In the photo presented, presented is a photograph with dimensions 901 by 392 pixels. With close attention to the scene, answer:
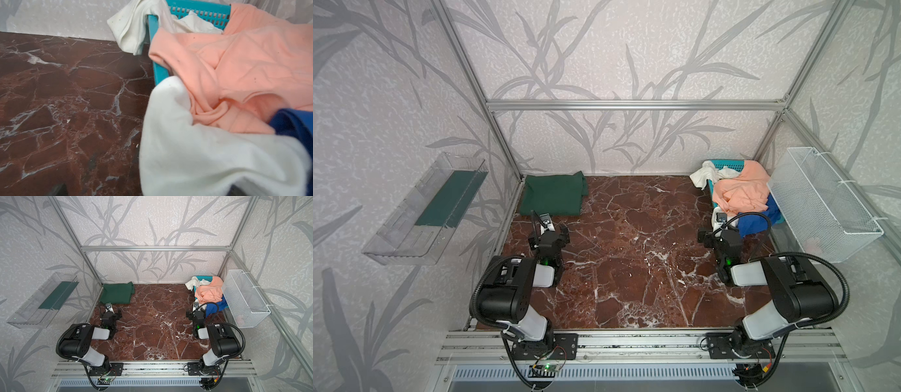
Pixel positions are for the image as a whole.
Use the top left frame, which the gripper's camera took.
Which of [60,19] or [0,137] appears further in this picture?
[60,19]

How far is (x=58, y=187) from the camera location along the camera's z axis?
0.272 ft

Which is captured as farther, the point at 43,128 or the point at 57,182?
the point at 43,128

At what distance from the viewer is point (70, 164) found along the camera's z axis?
173mm

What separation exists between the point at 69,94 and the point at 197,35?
243 millimetres

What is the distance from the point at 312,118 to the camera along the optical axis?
0.339 ft

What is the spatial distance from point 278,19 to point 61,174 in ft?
1.44

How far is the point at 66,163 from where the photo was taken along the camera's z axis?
0.569 ft

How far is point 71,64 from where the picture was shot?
0.983ft

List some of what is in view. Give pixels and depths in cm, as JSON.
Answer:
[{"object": "teal basket", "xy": [198, 9], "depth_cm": 36.1}]

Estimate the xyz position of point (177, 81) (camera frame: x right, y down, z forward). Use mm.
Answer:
(15, -11, 119)

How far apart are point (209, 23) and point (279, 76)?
215mm

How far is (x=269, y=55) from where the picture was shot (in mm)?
207

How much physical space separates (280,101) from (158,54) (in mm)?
98

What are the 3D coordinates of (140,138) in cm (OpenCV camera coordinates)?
(-2.3, 5.2, 21.6)

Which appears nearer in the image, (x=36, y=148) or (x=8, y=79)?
(x=36, y=148)

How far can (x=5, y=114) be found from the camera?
0.652 feet

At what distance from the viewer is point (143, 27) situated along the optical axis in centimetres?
25.0
